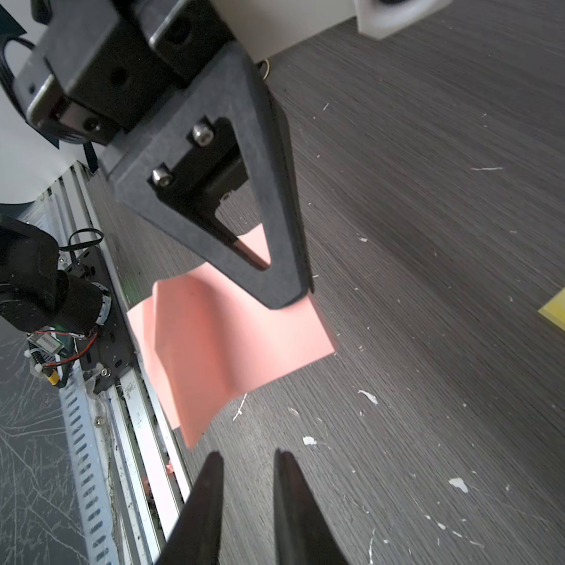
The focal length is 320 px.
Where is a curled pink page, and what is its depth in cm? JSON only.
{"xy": [219, 346], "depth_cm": 12.6}
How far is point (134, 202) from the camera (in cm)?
11.9
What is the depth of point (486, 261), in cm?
25.3
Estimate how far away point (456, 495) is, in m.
0.214
